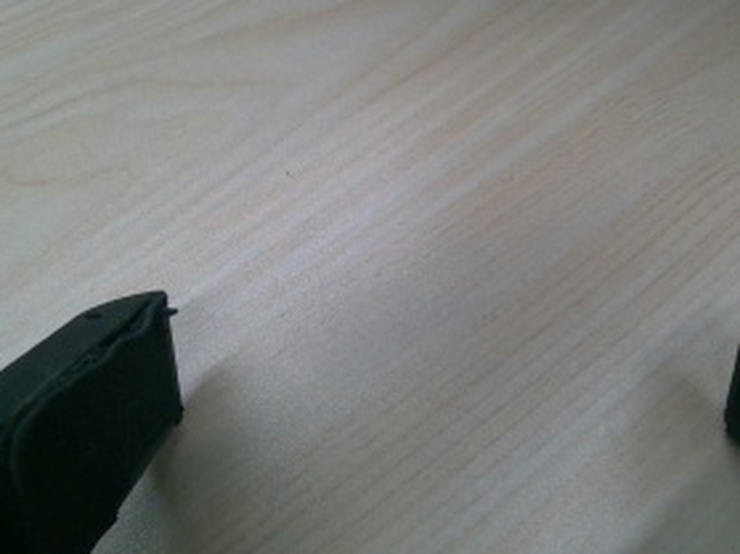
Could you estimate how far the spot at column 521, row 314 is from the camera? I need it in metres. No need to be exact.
around 0.10 metres

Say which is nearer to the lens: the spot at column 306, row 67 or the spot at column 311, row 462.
the spot at column 311, row 462

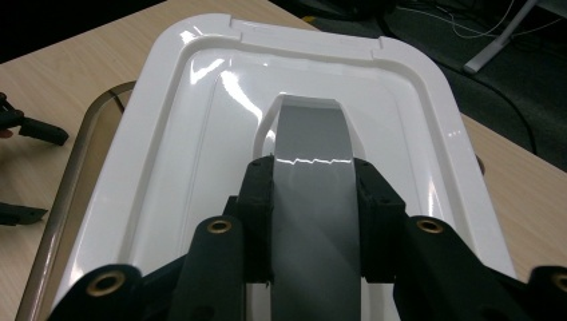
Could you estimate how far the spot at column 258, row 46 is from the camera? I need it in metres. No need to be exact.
around 0.16 metres

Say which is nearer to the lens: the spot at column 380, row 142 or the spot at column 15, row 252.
the spot at column 380, row 142

